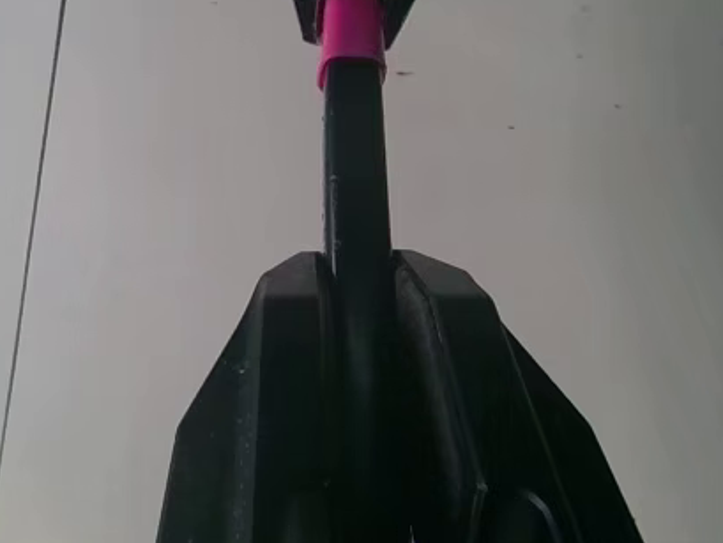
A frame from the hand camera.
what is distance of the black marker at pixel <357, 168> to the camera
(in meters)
approx. 0.096 m
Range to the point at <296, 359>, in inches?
approx. 2.7 in
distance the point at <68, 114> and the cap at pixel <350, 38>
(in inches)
approx. 6.0 in
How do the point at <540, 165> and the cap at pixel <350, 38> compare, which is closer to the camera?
the cap at pixel <350, 38>
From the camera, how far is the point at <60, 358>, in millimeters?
approx. 195 mm
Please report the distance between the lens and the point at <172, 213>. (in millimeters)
approx. 199 mm
